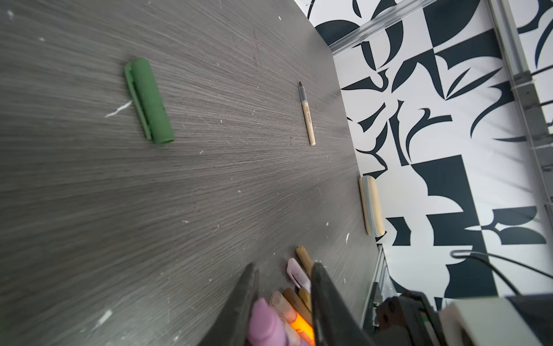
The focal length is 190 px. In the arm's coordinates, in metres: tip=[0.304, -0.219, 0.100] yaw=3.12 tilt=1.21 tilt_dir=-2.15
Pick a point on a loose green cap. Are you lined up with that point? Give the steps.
Loose green cap: at (148, 101)
Where the gripper would land if lowered vertically: (181, 273)
Error right in the image ≈ -0.055 m
Error up in the image ≈ 0.103 m
Image right, in the arm's axes = (cos(yaw), sin(yaw)) = (cos(3.12), sin(3.12)) = (-1.000, 0.022)
Image up, in the arm's axes = (-sin(yaw), cos(yaw)) = (-0.022, -1.000)
Move = error right × image right + error up × image up = -0.055 × (-1.000, 0.022) + 0.103 × (-0.022, -1.000) = (0.053, -0.104) m
Target = tip + move = (0.304, -0.219) + (0.053, -0.104) = (0.357, -0.323) m
Length of the move = √(0.053² + (-0.104)²) = 0.117 m
Lined up (within 0.02 m)? 0.117 ≥ 0.02, so no
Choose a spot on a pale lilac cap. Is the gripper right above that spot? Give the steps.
Pale lilac cap: at (297, 274)
Where the gripper would land if lowered vertically: (181, 273)
Error right in the image ≈ 0.147 m
Error up in the image ≈ -0.005 m
Image right, in the arm's axes = (cos(yaw), sin(yaw)) = (cos(3.12), sin(3.12)) = (-1.000, 0.022)
Image up, in the arm's axes = (-sin(yaw), cos(yaw)) = (-0.022, -1.000)
Move = error right × image right + error up × image up = 0.147 × (-1.000, 0.022) + (-0.005) × (-0.022, -1.000) = (-0.147, 0.008) m
Target = tip + move = (0.304, -0.219) + (-0.147, 0.008) = (0.157, -0.211) m
Length of the move = √((-0.147)² + 0.008²) = 0.147 m
Lined up (within 0.02 m)? 0.147 ≥ 0.02, so no
